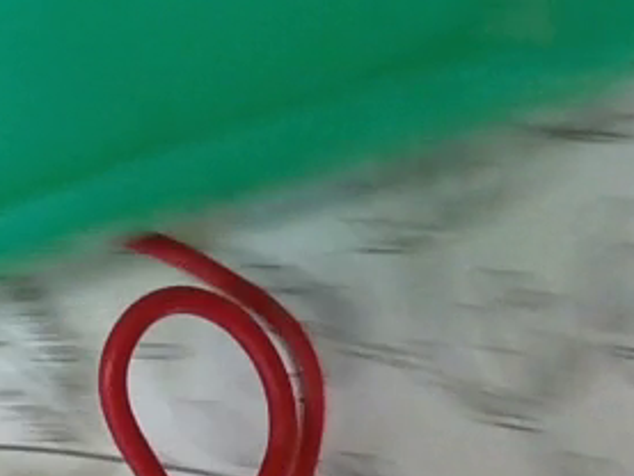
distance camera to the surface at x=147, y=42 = 6.9 cm
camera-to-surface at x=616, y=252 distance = 9.9 cm
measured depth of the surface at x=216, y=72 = 7.1 cm
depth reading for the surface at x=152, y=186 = 7.5 cm
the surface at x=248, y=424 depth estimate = 10.4 cm
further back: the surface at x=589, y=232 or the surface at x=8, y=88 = The surface at x=589, y=232
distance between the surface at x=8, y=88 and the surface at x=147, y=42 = 1.2 cm
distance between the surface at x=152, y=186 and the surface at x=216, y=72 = 1.1 cm
